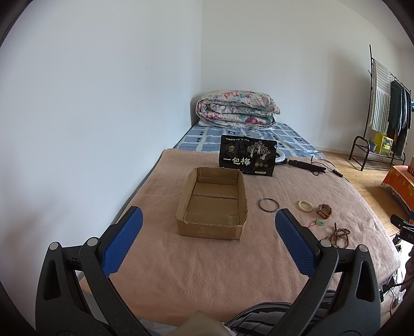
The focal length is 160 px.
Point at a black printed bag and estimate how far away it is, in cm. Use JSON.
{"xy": [247, 159], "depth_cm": 64.3}
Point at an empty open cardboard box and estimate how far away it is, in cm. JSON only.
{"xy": [212, 207], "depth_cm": 47.5}
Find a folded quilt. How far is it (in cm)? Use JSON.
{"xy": [237, 109], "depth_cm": 130.9}
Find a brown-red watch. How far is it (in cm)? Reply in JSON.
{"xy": [324, 210], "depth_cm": 42.6}
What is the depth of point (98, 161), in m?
0.350
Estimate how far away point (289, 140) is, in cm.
114.2
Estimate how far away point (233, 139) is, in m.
0.642
